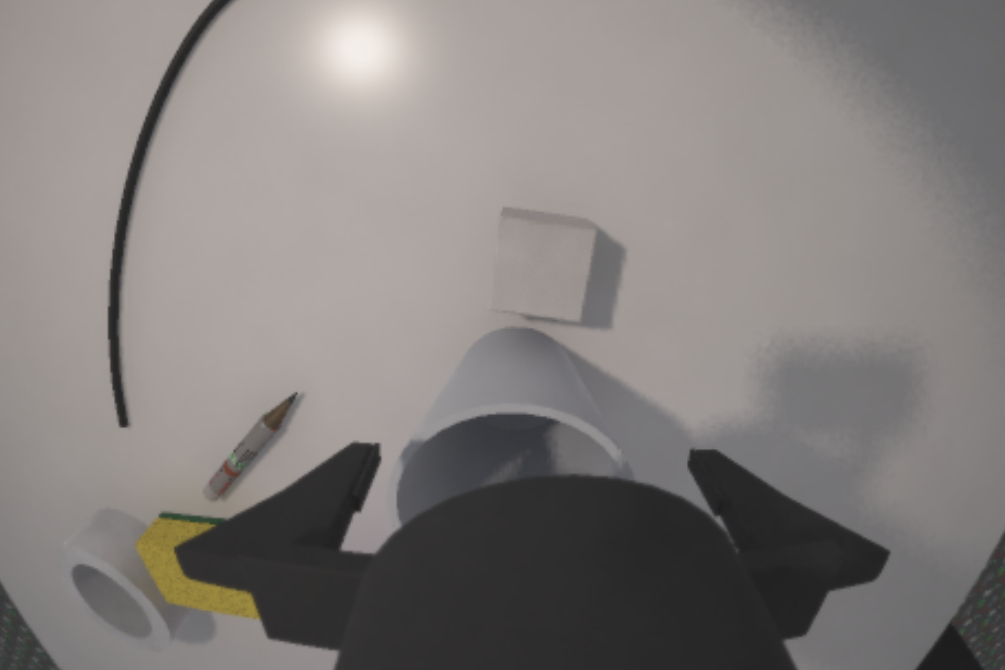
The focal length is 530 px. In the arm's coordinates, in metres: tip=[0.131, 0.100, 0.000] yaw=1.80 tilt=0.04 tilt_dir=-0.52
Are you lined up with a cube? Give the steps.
Cube: at (541, 265)
Where the gripper would land: (534, 379)
Offset right in the image ~ 0.001 m
Offset up in the image ~ 0.033 m
Image right, in the arm's axes = (cos(yaw), sin(yaw)) = (cos(1.80), sin(1.80)) = (-0.227, 0.974)
Image up, in the arm's axes = (-sin(yaw), cos(yaw)) = (-0.974, -0.227)
Move = offset right * image right + offset up * image up = 0.001 * (-0.227, 0.974) + 0.033 * (-0.974, -0.227) = (-0.032, -0.007) m
Goal = tip + move = (0.131, 0.100) + (-0.032, -0.007) = (0.099, 0.093) m
Length of the move = sqrt((-0.032)**2 + (-0.007)**2) = 0.033 m
Lined up (within 0.02 m)? 0.033 >= 0.02, so no
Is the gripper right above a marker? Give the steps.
Marker: at (247, 450)
Where the gripper would land: (534, 379)
Offset right in the image ~ -0.150 m
Offset up in the image ~ -0.078 m
Image right, in the arm's axes = (cos(yaw), sin(yaw)) = (cos(1.80), sin(1.80)) = (-0.227, 0.974)
Image up, in the arm's axes = (-sin(yaw), cos(yaw)) = (-0.974, -0.227)
Move = offset right * image right + offset up * image up = -0.150 * (-0.227, 0.974) + (-0.078) * (-0.974, -0.227) = (0.110, -0.128) m
Goal = tip + move = (0.131, 0.100) + (0.110, -0.128) = (0.241, -0.028) m
Length of the move = sqrt(0.110**2 + (-0.128)**2) = 0.169 m
Lined up (within 0.02 m)? 0.169 >= 0.02, so no
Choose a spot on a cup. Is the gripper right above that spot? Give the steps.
Cup: at (503, 437)
Where the gripper would land: (534, 379)
Offset right in the image ~ -0.011 m
Offset up in the image ~ -0.057 m
Image right, in the arm's axes = (cos(yaw), sin(yaw)) = (cos(1.80), sin(1.80)) = (-0.227, 0.974)
Image up, in the arm's axes = (-sin(yaw), cos(yaw)) = (-0.974, -0.227)
Move = offset right * image right + offset up * image up = -0.011 * (-0.227, 0.974) + (-0.057) * (-0.974, -0.227) = (0.058, 0.002) m
Goal = tip + move = (0.131, 0.100) + (0.058, 0.002) = (0.189, 0.102) m
Length of the move = sqrt(0.058**2 + 0.002**2) = 0.058 m
Lined up (within 0.02 m)? 0.058 >= 0.02, so no
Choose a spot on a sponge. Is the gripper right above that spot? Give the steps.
Sponge: at (170, 576)
Where the gripper would land: (534, 379)
Offset right in the image ~ -0.221 m
Offset up in the image ~ -0.170 m
Image right, in the arm's axes = (cos(yaw), sin(yaw)) = (cos(1.80), sin(1.80)) = (-0.227, 0.974)
Image up, in the arm's axes = (-sin(yaw), cos(yaw)) = (-0.974, -0.227)
Move = offset right * image right + offset up * image up = -0.221 * (-0.227, 0.974) + (-0.170) * (-0.974, -0.227) = (0.216, -0.177) m
Goal = tip + move = (0.131, 0.100) + (0.216, -0.177) = (0.347, -0.077) m
Length of the move = sqrt(0.216**2 + (-0.177)**2) = 0.279 m
Lined up (within 0.02 m)? 0.279 >= 0.02, so no
